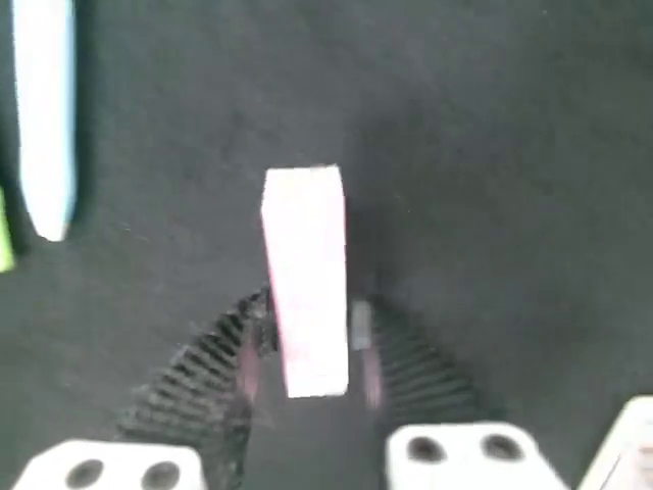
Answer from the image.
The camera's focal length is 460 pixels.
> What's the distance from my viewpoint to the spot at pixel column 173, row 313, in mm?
155 mm
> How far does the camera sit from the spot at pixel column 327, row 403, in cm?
17.1 cm
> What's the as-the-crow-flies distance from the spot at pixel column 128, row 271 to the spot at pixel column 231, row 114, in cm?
6.0 cm
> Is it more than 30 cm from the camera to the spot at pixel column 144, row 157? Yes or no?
No
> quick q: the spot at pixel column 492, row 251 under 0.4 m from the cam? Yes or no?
Yes
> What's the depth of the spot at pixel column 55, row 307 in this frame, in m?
0.151 m
